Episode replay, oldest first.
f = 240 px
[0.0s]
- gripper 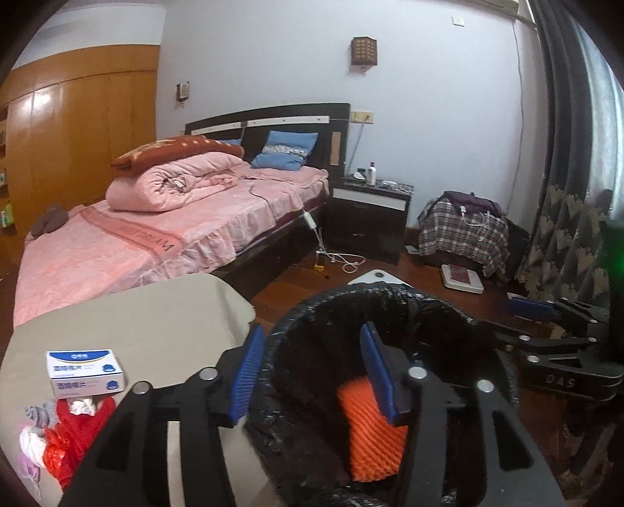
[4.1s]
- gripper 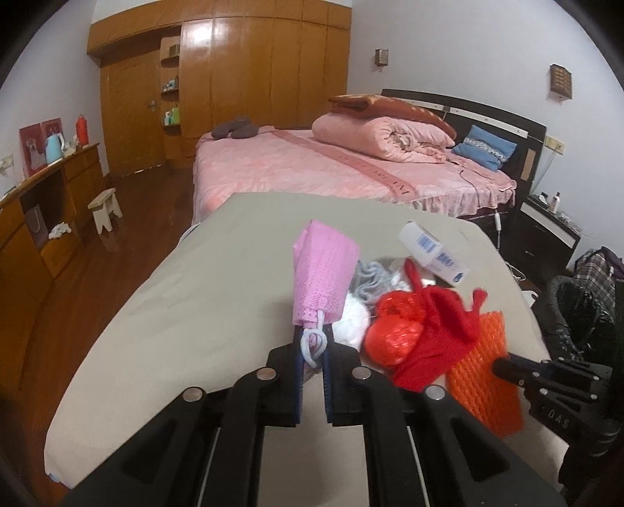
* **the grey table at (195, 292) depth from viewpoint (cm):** 25.3
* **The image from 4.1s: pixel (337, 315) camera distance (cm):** 12.6
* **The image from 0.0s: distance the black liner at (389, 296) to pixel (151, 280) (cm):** 69.0
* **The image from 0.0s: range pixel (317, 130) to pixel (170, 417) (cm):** 186.8
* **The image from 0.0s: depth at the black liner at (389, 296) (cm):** 36.0
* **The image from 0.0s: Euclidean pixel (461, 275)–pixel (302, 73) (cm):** 188.9
